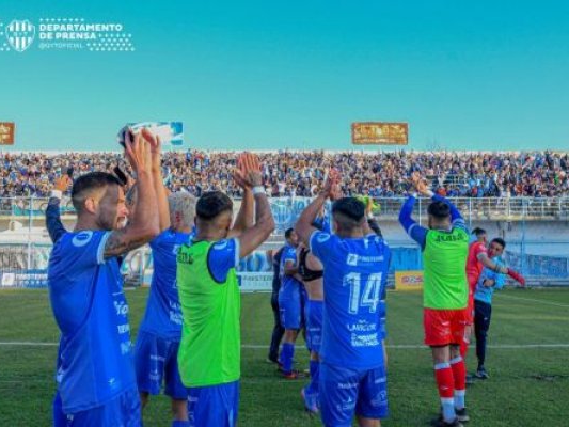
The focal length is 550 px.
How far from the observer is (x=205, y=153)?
5382 centimetres

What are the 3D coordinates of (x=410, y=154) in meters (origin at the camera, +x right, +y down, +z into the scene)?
(12.43, -5.84, 54.25)

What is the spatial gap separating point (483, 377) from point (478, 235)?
2.40 meters

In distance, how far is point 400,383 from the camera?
28.6ft

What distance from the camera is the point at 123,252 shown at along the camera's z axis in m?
3.33

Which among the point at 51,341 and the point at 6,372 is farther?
the point at 51,341

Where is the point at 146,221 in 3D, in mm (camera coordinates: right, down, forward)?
(-821, 48, 3302)

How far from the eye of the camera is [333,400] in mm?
4655

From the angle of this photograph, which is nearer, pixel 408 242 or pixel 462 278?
pixel 462 278

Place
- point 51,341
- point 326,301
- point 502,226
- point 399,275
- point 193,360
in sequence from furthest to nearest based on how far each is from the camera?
point 502,226 → point 399,275 → point 51,341 → point 326,301 → point 193,360

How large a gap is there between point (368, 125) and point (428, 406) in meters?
52.3

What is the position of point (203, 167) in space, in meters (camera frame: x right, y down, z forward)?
(-7.29, -4.17, 49.66)

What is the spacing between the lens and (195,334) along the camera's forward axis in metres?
4.25

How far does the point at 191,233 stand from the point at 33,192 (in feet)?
137

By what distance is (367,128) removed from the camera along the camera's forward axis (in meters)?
58.1

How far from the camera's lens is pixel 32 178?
46.4 meters

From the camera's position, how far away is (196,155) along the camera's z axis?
52234 millimetres

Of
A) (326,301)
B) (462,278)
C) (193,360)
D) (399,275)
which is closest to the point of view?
(193,360)

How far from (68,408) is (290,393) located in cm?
524

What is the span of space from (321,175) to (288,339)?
38.4 m

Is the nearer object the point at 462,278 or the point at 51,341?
the point at 462,278

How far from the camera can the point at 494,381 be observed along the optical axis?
8.88 m

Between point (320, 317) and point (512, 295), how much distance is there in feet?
70.4
